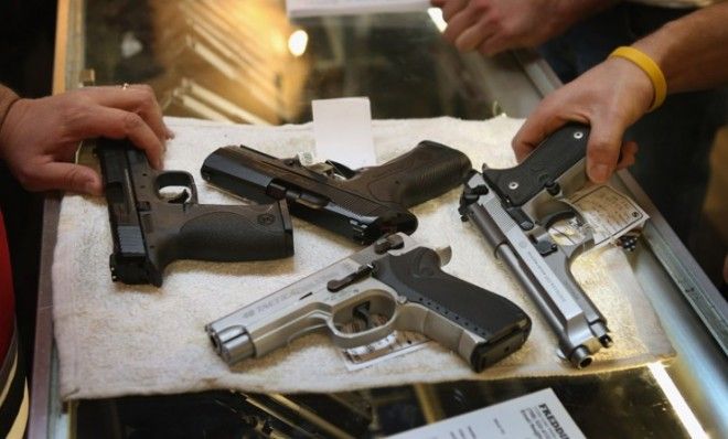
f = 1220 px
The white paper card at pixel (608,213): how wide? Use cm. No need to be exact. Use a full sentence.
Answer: The real-world width of the white paper card at pixel (608,213) is close to 6 cm.
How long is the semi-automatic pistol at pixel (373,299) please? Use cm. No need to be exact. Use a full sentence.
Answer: End to end, the semi-automatic pistol at pixel (373,299) spans about 20 cm.
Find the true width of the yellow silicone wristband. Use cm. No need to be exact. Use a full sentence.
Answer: Measured across, the yellow silicone wristband comes to 1 cm.
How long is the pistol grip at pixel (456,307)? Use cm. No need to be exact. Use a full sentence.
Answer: The span of the pistol grip at pixel (456,307) along its longest direction is 11 cm.
